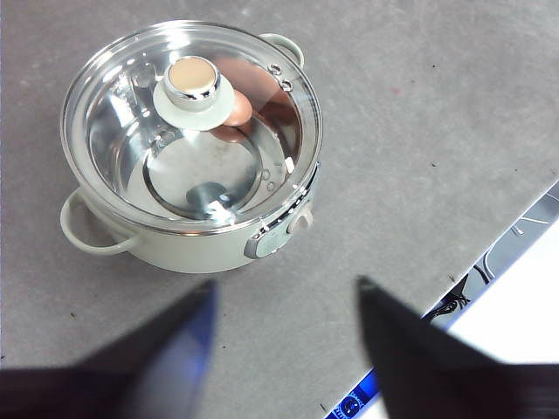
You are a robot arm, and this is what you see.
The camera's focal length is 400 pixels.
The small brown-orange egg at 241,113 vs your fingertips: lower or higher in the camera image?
In the camera image, the small brown-orange egg at 241,113 appears higher than the fingertips.
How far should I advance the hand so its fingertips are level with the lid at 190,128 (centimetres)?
22.5cm forward.
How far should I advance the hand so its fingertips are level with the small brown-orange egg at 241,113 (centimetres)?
31.2cm forward.
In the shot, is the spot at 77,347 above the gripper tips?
No.
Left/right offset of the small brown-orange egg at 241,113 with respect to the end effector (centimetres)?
4.7cm to the left to line up with the small brown-orange egg at 241,113.
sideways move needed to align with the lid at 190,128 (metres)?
Looks like 0.081m to the left.
